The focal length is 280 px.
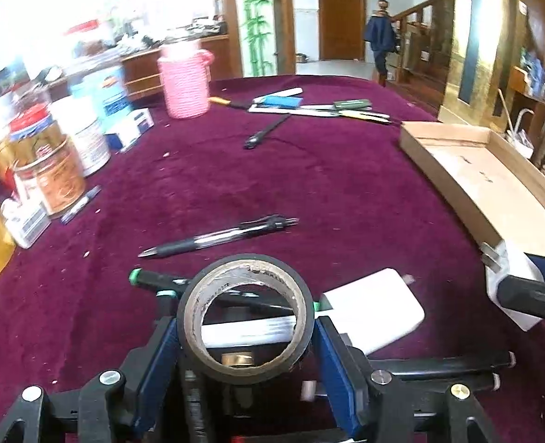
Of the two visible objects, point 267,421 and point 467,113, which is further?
point 467,113

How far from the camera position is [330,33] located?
400.6cm

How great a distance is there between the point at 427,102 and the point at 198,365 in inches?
120.41

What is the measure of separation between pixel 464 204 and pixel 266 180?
8.85 inches

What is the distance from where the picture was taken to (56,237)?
10.01 inches

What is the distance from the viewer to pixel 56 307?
18.8 centimetres

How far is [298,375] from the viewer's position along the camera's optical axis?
159mm

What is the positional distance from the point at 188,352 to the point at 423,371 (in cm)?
14.4

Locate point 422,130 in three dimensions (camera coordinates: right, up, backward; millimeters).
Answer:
(228, 140, -374)

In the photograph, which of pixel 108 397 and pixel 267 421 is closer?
pixel 108 397

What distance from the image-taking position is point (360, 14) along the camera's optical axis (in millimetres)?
3808

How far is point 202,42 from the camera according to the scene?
0.988m

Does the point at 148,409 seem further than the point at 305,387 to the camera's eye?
No

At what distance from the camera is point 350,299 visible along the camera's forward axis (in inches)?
6.77

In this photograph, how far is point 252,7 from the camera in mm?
1053

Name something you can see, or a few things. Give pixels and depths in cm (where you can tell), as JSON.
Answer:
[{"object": "black tape roll", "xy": [245, 319]}, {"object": "maroon counter", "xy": [351, 184], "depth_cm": 31.4}]

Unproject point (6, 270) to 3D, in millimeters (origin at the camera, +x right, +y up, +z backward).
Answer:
(-302, -49, -215)

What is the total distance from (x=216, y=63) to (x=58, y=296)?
1.155 meters
